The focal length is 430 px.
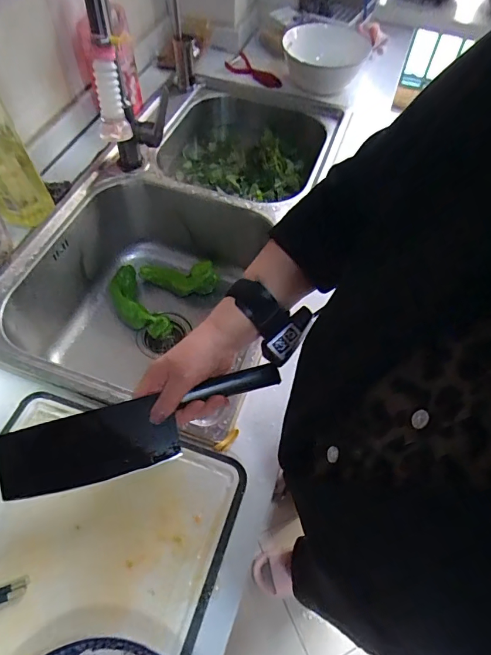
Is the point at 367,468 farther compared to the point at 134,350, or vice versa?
the point at 134,350

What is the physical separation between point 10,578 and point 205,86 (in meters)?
1.007

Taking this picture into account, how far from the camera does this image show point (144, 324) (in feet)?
2.836

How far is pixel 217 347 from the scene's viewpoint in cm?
46.3

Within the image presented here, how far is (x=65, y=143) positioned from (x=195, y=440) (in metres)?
0.649

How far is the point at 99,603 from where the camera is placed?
42.9 centimetres

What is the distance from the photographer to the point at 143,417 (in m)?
0.461

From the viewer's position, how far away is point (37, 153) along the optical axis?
2.564 ft

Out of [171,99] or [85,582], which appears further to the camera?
[171,99]

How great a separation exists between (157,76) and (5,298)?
2.258ft

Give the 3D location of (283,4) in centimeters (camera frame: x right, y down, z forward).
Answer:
(9.5, -79.8, 105.8)

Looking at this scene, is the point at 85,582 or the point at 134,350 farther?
the point at 134,350

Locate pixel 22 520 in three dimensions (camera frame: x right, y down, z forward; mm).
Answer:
(-243, 210, 466)

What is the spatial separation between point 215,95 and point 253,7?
10.86 inches

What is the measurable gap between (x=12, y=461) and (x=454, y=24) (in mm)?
1568

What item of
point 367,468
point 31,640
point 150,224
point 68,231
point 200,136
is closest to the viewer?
point 367,468

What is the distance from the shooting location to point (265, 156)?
3.072ft

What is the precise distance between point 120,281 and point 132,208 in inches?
5.84

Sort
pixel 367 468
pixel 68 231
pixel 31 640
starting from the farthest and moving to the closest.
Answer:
pixel 68 231
pixel 31 640
pixel 367 468

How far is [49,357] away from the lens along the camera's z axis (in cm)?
79.6

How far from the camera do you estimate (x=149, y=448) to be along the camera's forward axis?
0.456m

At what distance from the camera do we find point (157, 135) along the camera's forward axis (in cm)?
77.9

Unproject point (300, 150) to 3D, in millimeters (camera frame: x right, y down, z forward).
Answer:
(123, -398, 960)
